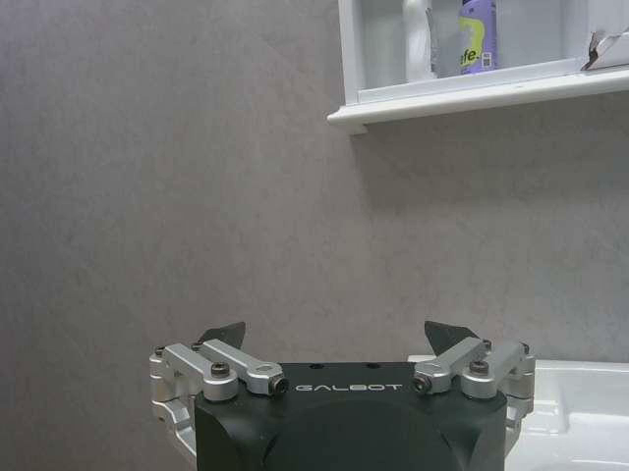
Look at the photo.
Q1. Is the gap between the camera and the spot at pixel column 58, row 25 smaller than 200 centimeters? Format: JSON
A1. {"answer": true}

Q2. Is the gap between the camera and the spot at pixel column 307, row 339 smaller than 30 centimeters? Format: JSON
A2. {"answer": false}

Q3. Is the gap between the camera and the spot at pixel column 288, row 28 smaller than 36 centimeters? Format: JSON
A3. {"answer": false}

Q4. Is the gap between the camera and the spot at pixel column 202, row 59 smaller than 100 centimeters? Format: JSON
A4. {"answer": true}

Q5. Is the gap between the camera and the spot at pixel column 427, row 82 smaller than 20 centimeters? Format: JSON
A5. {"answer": false}

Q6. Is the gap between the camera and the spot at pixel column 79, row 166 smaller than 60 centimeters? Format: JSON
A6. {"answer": false}

